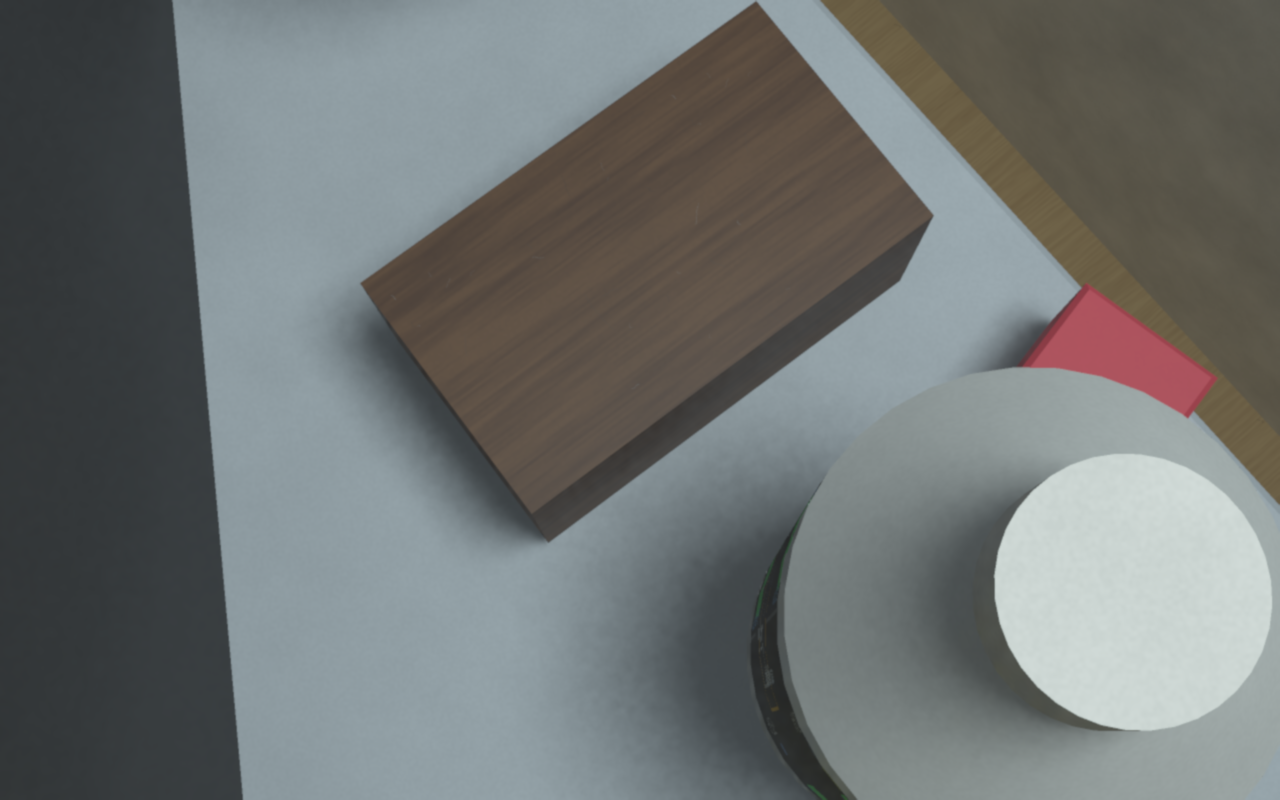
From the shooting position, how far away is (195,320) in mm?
329

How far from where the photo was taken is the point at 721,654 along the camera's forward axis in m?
0.319

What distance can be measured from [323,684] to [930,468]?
5.99 inches

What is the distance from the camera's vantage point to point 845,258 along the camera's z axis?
0.291 m

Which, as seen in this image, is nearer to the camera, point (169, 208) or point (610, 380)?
point (610, 380)

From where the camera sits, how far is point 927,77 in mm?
1179

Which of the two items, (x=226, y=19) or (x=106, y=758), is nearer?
(x=106, y=758)

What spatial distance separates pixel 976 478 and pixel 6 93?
0.483 feet

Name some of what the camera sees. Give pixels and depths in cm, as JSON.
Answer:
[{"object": "block", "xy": [651, 269], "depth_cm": 29.1}]

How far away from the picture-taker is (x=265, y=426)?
12.96 inches

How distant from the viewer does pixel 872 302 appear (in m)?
0.333

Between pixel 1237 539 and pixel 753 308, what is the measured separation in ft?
0.401

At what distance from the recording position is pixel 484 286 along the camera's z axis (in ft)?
0.953

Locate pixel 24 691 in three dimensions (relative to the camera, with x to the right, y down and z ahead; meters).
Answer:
(-0.079, 0.038, 0.213)

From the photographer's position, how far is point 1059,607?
179mm

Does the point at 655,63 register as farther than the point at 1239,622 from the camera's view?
Yes

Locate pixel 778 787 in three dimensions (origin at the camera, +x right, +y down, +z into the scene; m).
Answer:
(0.026, 0.074, 0.314)

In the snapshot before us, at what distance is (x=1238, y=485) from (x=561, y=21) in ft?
0.600
